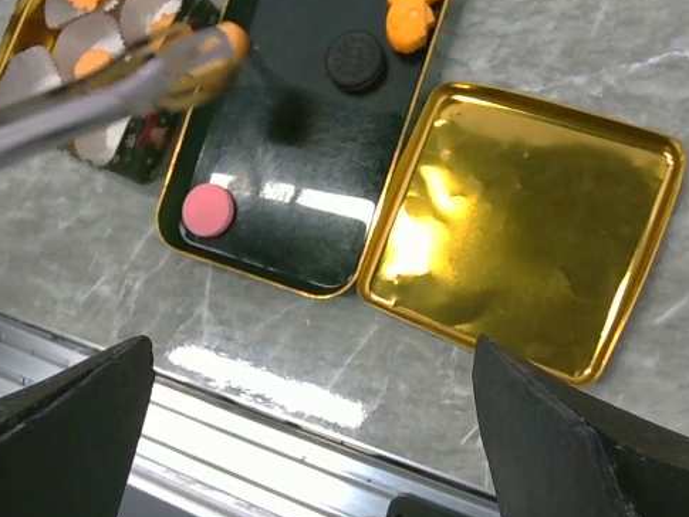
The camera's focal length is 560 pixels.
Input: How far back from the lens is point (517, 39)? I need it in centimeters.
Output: Around 41.6 centimeters.
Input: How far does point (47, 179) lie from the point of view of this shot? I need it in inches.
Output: Around 20.6 inches.
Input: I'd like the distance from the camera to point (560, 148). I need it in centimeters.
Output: Around 39.4 centimeters.
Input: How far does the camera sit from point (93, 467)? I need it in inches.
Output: Around 4.3 inches.
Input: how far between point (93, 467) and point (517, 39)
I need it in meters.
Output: Around 0.408 meters.
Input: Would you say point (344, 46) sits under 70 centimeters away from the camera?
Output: Yes.
